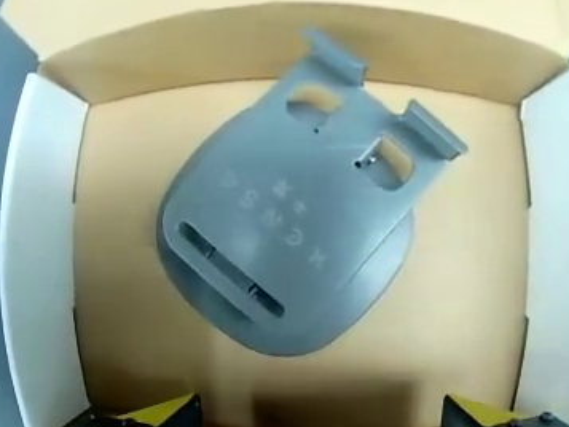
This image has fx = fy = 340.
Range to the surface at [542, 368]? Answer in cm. 9.4 centimeters
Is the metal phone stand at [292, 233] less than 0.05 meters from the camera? no
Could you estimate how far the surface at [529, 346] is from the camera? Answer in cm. 10.7 centimeters
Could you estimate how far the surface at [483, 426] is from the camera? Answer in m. 0.061 meters
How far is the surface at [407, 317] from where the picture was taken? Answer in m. 0.122 meters
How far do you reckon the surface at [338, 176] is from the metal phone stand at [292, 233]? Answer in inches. 1.0 inches
